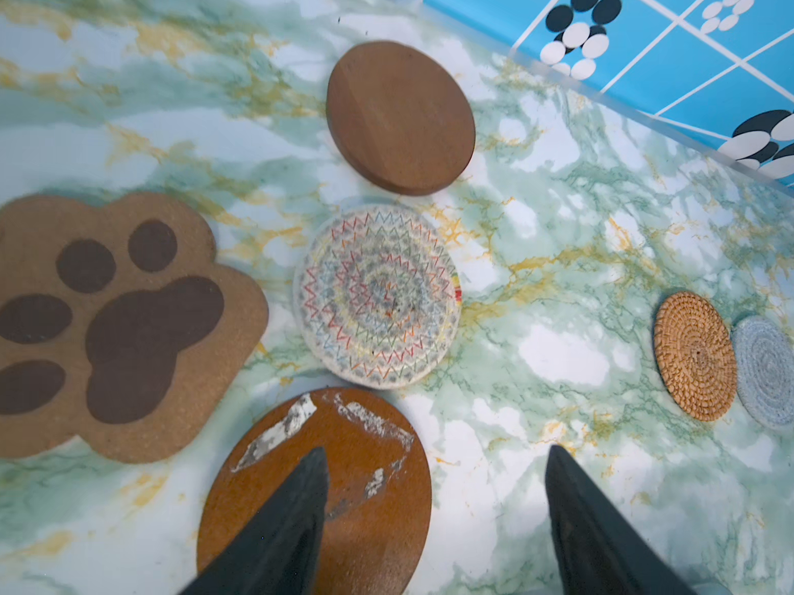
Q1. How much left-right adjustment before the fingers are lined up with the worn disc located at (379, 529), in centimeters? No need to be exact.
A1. 3 cm to the left

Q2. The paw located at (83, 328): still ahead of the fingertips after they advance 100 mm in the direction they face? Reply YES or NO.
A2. NO

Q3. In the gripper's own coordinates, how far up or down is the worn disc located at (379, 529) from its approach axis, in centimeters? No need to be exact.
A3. 10 cm down

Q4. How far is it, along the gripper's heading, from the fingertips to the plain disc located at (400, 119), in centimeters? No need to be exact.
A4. 20 cm

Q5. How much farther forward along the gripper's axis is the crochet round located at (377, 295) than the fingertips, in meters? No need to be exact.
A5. 0.12 m

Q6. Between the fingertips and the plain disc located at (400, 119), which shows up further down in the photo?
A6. the fingertips

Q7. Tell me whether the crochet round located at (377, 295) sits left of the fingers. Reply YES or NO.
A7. YES

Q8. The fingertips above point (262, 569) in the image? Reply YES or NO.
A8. YES

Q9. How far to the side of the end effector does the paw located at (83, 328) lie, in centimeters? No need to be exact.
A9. 16 cm to the left

